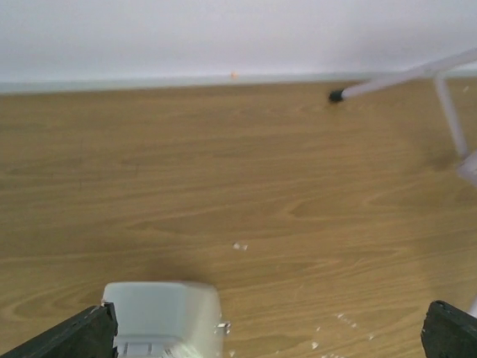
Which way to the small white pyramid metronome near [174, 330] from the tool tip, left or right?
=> Left.
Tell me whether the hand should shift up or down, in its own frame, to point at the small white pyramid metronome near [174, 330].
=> Down.
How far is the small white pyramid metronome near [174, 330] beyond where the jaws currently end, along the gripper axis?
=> 4.3 centimeters.
